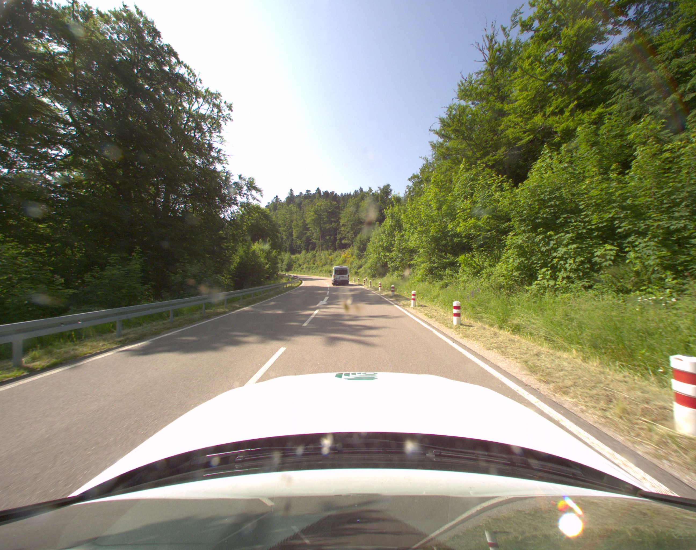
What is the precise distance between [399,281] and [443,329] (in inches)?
707

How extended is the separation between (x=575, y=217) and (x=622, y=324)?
512 centimetres

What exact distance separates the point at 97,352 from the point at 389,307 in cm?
955

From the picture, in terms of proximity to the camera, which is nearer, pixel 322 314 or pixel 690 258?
pixel 690 258

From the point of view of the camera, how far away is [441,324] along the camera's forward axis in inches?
307

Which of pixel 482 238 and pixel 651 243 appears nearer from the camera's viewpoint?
pixel 651 243

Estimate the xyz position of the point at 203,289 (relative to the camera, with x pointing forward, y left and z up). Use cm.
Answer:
(1524, 876, -92)

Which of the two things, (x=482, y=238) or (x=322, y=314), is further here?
(x=482, y=238)

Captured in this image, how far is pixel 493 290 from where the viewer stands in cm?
1019

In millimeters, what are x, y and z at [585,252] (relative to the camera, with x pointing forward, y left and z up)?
(7883, -7042, 614)

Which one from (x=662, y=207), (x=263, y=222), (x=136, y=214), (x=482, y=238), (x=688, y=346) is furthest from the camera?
(x=263, y=222)

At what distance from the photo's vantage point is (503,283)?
32.2 feet

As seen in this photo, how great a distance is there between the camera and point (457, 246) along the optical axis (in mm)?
17970

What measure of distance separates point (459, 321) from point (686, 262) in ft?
15.8

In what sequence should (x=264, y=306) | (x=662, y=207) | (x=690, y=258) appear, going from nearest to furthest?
(x=690, y=258)
(x=662, y=207)
(x=264, y=306)

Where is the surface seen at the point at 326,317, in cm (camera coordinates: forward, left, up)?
(929, 93, -155)

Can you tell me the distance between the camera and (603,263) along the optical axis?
7.40 m

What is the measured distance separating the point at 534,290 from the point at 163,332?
38.5 ft

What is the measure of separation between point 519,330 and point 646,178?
4879mm

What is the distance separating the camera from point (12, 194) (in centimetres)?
1320

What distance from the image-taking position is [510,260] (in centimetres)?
958

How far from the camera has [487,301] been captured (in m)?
10.1

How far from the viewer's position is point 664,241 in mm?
7042
